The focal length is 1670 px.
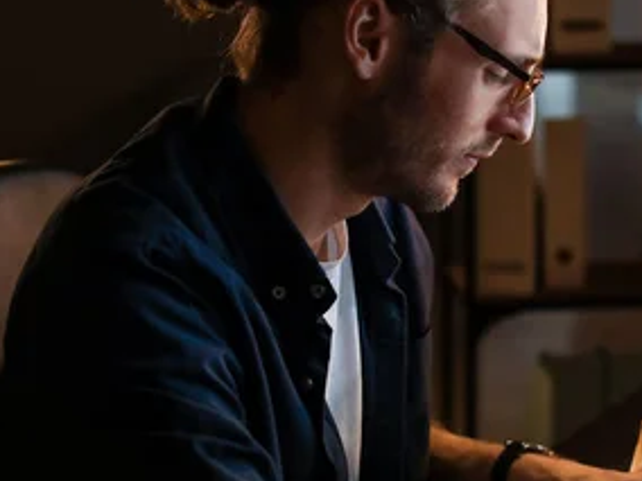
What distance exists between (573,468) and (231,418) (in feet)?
1.39

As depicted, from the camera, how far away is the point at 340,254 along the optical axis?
1570 mm

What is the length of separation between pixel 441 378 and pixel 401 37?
216 cm

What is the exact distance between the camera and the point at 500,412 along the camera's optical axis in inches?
157

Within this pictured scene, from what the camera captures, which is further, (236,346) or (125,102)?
(125,102)

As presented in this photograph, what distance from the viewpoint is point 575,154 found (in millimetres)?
3119

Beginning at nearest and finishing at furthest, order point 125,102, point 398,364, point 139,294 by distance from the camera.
point 139,294 < point 398,364 < point 125,102

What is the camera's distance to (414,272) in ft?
5.35

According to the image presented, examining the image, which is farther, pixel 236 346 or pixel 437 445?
pixel 437 445

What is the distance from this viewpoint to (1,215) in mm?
1489

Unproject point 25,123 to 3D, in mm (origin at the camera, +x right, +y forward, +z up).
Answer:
(-585, 3341, 233)

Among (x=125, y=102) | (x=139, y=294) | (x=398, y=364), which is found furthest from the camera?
(x=125, y=102)

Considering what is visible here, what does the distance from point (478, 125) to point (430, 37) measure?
0.10 meters

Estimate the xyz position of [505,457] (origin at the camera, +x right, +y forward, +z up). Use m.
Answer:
(0.17, 1.55, -0.20)

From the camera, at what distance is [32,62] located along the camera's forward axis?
10.9 ft

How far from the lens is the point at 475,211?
10.2 ft

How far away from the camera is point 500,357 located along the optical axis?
4.44 meters

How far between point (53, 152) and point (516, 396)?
1.39 metres

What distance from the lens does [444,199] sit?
57.3 inches

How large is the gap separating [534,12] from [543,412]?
196 centimetres

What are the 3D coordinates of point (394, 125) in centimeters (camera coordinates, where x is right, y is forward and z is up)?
(6, 140, 10)

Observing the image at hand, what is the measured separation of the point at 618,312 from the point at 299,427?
138 inches
